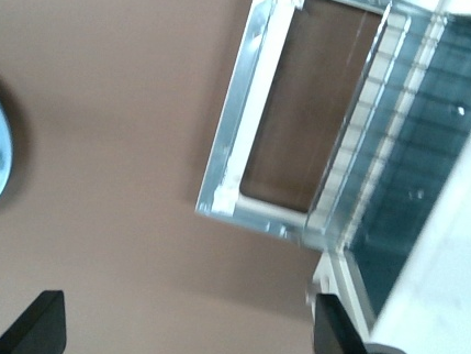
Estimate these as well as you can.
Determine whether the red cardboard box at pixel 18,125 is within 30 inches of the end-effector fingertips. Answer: I don't see the red cardboard box anywhere in the frame.
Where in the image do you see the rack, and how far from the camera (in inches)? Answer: 417,125, 16.8 inches
